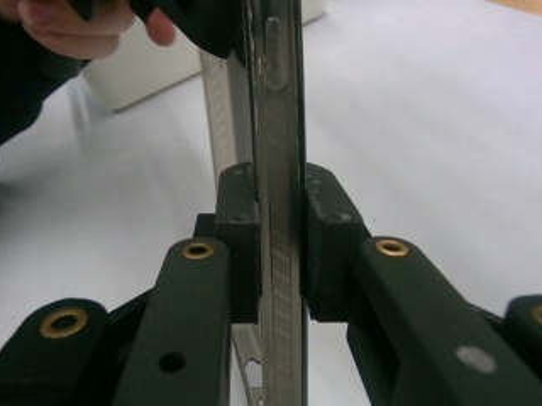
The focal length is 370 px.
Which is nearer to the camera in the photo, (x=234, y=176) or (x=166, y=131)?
(x=234, y=176)

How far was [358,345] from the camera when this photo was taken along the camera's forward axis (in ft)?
0.253

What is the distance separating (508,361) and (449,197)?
0.200 m

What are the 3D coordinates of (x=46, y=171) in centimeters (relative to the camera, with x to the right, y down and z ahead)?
(-20.8, -2.9, 32.6)

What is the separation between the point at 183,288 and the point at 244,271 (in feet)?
0.066

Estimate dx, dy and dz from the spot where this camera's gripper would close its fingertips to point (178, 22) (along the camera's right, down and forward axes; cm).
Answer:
(-3.3, -6.8, 1.0)

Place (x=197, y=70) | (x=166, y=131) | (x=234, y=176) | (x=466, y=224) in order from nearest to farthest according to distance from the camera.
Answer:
(x=234, y=176), (x=466, y=224), (x=166, y=131), (x=197, y=70)

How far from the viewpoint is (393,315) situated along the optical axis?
60 millimetres

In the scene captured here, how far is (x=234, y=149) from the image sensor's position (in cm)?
13.5

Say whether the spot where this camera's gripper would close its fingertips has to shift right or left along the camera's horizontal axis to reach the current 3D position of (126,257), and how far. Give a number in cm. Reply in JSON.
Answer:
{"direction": "left", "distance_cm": 10.0}

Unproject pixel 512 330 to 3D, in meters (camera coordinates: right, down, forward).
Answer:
(0.038, 0.020, 0.061)

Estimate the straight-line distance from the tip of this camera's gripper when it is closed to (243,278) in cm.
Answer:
3.3

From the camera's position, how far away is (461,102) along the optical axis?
28.5 centimetres

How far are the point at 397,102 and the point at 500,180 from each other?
0.332 feet

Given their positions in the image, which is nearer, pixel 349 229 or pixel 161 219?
pixel 349 229

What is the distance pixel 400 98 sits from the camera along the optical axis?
11.83 inches

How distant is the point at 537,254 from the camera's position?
200 mm

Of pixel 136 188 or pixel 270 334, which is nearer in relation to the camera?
pixel 270 334

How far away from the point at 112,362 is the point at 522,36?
39.5 centimetres

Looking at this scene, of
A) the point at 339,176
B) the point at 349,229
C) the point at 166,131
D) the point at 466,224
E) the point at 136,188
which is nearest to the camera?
the point at 349,229

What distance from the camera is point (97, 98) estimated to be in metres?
0.388

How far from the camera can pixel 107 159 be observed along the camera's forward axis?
32.0cm

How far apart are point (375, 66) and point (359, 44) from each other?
4.3 centimetres

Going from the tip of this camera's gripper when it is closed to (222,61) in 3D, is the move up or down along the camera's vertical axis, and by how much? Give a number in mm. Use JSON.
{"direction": "up", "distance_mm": 56}

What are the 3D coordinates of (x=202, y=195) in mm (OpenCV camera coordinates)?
(-51, -6, 271)

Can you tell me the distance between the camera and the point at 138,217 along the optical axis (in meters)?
0.268

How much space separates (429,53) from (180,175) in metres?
0.243
